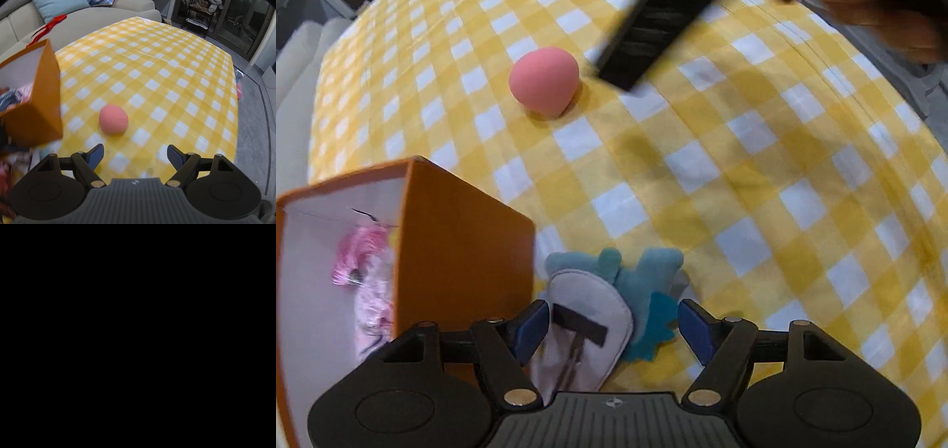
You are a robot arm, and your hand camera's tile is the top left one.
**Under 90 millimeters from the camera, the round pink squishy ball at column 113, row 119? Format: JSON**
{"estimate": false}

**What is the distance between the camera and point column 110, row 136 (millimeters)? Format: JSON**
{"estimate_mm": 230}

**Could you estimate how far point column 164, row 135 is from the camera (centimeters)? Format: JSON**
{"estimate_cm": 24.0}

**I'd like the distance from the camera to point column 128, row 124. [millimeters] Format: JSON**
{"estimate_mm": 221}

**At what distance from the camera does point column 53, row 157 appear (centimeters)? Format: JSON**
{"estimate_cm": 7.6}

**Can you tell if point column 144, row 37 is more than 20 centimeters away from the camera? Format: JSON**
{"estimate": true}

